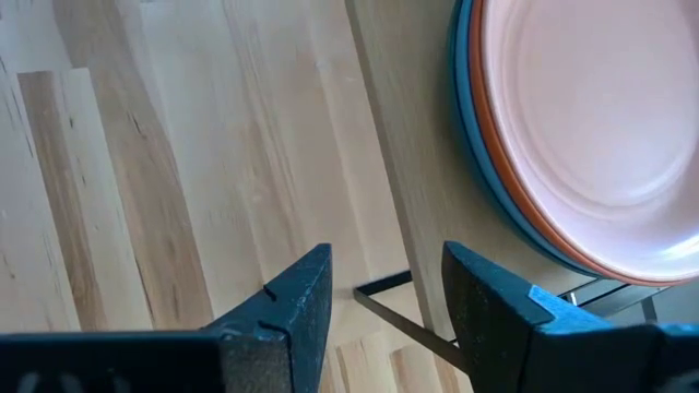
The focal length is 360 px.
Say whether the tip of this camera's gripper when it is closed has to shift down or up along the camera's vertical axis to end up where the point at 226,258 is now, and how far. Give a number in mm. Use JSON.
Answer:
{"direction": "down", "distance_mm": 31}

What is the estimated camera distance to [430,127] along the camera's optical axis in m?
0.184

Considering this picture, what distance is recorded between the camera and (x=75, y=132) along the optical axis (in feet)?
0.859

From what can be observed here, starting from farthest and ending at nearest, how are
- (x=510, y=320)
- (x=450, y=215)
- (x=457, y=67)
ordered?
(x=450, y=215), (x=457, y=67), (x=510, y=320)

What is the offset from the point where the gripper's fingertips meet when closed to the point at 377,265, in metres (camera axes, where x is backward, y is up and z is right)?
(-0.218, -0.044, 0.009)

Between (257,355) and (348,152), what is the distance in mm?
290

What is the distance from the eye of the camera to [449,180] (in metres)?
0.184

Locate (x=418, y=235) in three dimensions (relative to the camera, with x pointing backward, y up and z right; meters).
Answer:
(-0.181, -0.019, 0.032)

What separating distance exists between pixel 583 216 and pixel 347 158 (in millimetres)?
205

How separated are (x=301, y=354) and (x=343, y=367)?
27.3cm

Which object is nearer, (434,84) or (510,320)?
(510,320)

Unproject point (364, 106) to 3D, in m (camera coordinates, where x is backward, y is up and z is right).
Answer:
(-0.334, 0.086, 0.008)

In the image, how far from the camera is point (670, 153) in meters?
0.181

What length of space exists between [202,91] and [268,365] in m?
0.291

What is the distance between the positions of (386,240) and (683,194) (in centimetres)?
21.1

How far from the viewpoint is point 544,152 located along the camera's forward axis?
0.532 feet

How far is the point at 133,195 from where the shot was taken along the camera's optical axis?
0.271 meters

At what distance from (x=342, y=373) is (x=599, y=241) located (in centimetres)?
23.8

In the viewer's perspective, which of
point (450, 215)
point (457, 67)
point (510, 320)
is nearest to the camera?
point (510, 320)

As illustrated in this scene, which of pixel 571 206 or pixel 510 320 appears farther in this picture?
pixel 571 206

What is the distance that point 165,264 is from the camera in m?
0.274

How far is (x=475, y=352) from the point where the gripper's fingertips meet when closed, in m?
0.037

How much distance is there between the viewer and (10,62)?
0.829 ft

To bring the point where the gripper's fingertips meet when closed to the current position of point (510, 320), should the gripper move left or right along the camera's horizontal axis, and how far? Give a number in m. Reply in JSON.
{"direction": "right", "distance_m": 0.019}

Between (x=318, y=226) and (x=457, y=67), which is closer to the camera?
(x=457, y=67)

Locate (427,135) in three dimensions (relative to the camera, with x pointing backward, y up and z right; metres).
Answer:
(-0.183, 0.032, 0.037)

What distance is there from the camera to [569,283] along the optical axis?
19.6 cm
